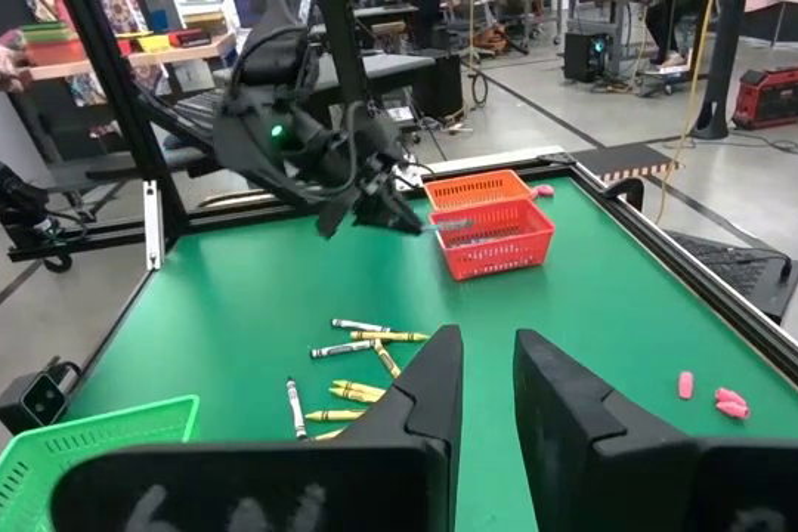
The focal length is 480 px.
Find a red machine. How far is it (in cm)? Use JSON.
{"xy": [778, 90], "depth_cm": 320.1}
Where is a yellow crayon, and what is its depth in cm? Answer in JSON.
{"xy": [359, 334], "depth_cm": 55.6}
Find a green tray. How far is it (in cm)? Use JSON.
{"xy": [9, 507], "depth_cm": 38.0}
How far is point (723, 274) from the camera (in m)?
1.116
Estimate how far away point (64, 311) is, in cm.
208.0
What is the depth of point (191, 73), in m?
2.454
